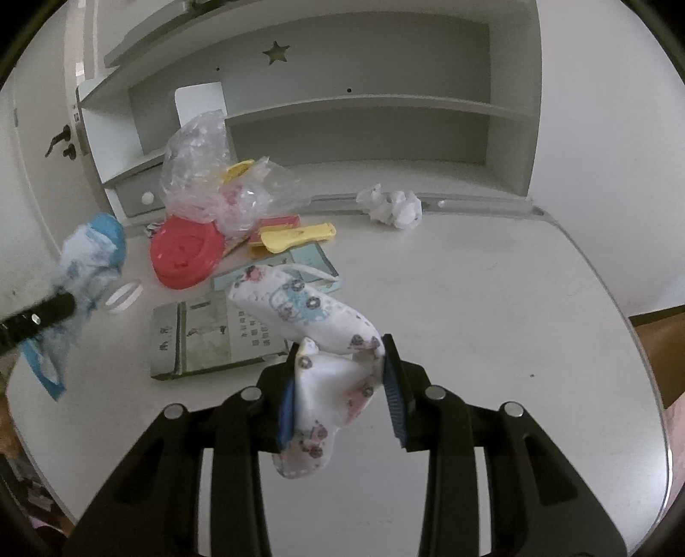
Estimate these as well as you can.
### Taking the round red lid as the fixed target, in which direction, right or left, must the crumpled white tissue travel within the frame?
left

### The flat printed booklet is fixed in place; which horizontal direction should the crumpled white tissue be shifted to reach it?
left

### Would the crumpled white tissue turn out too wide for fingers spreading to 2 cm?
yep

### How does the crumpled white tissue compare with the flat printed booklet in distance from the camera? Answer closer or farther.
farther

